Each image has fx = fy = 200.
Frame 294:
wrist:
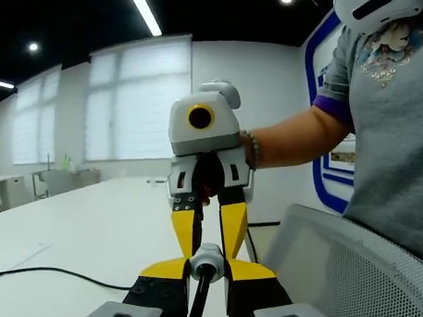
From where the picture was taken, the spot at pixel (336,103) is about 32 centimeters away.
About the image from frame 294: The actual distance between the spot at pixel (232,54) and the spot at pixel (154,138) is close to 154 centimeters.
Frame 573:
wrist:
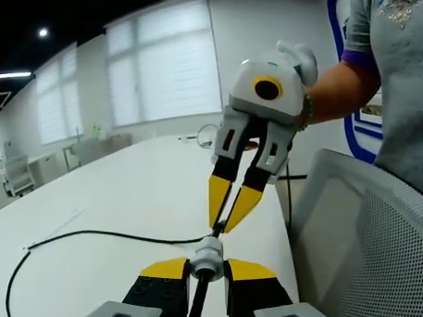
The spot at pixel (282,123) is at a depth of 21 centimeters.
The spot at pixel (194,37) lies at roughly 219 centimeters from the camera.
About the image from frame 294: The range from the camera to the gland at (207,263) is 11 centimeters.
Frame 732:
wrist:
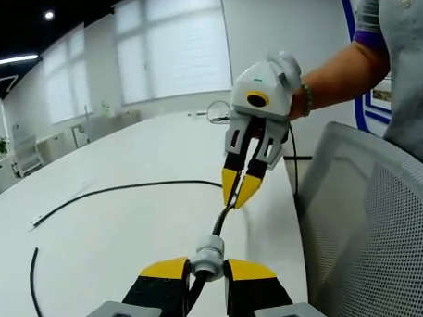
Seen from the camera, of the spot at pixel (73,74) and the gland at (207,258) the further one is the spot at pixel (73,74).
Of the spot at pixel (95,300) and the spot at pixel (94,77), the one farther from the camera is the spot at pixel (94,77).
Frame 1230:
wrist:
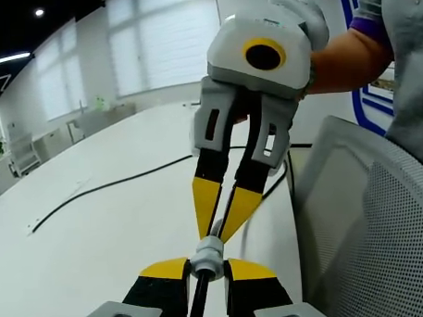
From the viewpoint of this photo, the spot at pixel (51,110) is 298 centimeters away.
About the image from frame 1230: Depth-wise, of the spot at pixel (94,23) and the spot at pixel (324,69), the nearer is the spot at pixel (324,69).
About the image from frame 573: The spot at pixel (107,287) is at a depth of 23 centimeters.
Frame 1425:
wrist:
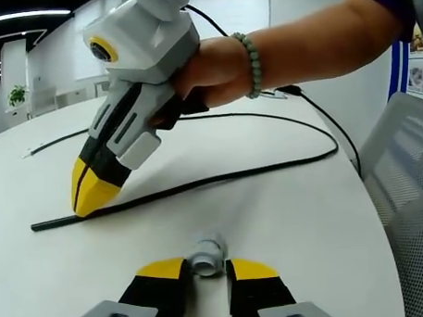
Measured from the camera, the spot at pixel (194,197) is 20 centimeters away.
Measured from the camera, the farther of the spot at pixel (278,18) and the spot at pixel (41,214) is the spot at pixel (278,18).
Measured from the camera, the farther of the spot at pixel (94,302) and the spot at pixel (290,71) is the spot at pixel (290,71).
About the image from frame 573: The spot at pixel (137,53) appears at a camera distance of 237 centimeters.
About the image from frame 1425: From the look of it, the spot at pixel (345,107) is 179 centimeters from the camera.
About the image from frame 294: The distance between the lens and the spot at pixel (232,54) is 237 centimeters.
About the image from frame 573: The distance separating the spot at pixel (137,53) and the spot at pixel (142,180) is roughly 239 centimeters.
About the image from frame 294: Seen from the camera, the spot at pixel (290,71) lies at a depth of 233 centimeters.
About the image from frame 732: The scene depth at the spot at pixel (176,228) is 33 centimeters.
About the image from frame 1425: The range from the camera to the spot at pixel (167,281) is 8 centimeters.
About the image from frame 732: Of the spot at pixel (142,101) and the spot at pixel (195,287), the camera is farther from the spot at pixel (142,101).
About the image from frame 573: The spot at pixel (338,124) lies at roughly 208 centimeters from the camera.
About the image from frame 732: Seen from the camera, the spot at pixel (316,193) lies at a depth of 31 centimeters.
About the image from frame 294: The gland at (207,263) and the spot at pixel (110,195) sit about 122 centimeters from each other.
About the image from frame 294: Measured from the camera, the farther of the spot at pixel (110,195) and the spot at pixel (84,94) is the spot at pixel (84,94).
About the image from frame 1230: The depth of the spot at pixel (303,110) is 216 centimeters.
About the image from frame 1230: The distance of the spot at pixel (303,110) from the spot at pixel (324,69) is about 222 centimeters.
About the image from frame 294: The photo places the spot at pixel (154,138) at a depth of 245 centimeters.
